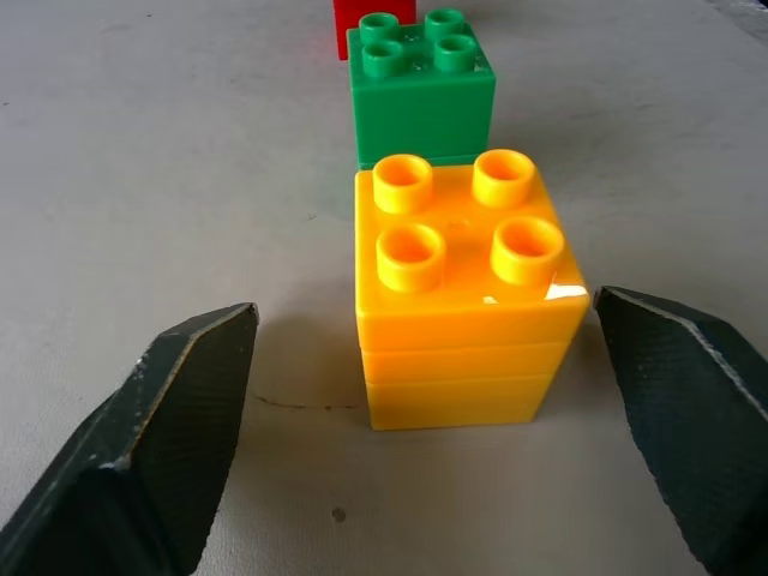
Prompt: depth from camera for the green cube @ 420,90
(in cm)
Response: 10.4 cm

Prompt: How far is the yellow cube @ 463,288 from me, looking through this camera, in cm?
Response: 6.8 cm

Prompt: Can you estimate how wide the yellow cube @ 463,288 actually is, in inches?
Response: 1.3 in

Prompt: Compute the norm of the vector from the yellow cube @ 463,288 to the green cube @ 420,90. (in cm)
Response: 5.7 cm

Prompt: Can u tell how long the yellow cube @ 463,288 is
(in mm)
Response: 47 mm

